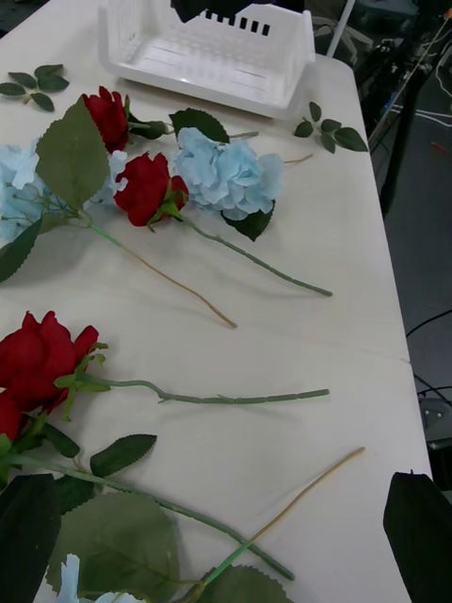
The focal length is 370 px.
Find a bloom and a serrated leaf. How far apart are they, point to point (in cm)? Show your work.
Bloom: pixel (235, 181), depth ≈ 47.4 cm
Serrated leaf: pixel (72, 157), depth ≈ 39.0 cm
Offset across the image ≈ 17.6 cm
Depth offset = 47.4 - 39.0 = 8.4 cm
Straight-line distance = sqrt(offset across the image^2 + depth offset^2) = sqrt(17.6^2 + 8.4^2) = 19.5 cm
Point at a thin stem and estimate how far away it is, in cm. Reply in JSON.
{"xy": [93, 227], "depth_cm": 45.0}
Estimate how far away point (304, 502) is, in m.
0.34
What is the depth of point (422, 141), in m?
2.48
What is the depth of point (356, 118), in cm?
79.7
